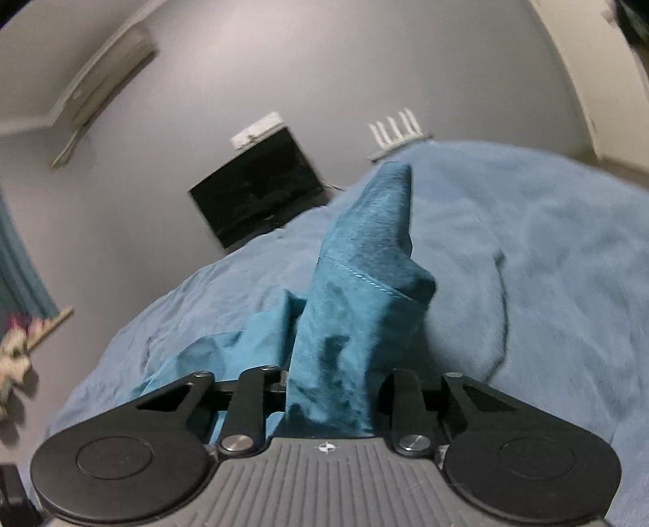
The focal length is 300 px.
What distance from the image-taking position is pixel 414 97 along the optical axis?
1.664 meters

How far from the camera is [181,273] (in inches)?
88.78

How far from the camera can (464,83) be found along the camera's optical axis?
154.8 cm

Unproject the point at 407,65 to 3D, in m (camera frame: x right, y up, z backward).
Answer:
(0.509, 1.464, -1.574)

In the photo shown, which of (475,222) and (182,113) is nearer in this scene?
(475,222)

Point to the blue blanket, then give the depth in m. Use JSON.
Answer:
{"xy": [527, 251], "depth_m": 0.323}

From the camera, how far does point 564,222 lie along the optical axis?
30.5cm

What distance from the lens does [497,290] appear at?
12.21 inches

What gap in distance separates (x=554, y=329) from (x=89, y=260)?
2.953 metres

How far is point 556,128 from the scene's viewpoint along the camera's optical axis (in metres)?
1.521

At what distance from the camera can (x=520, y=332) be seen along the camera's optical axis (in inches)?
9.97

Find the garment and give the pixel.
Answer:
(357,292)

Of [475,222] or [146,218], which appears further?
[146,218]

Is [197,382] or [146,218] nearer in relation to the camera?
[197,382]

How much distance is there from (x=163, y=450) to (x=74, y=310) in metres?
2.554

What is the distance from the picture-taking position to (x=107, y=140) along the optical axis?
185.9 centimetres

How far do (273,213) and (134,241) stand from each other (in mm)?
1300

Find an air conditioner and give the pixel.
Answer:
[102, 77]

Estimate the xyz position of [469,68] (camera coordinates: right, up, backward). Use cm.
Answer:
(93.6, 146.9, -148.7)

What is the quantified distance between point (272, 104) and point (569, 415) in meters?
2.191
